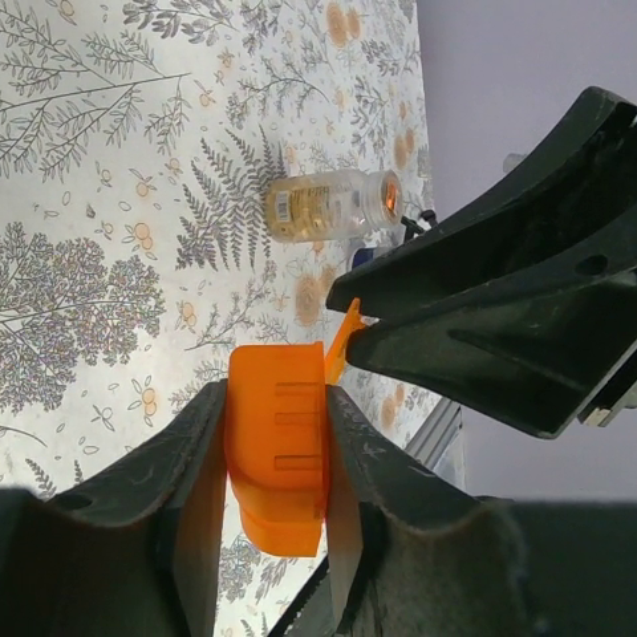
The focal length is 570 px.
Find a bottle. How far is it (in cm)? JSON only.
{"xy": [336, 205], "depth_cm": 40.4}
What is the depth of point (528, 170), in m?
0.205
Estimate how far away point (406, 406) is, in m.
0.700
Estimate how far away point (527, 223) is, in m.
0.206
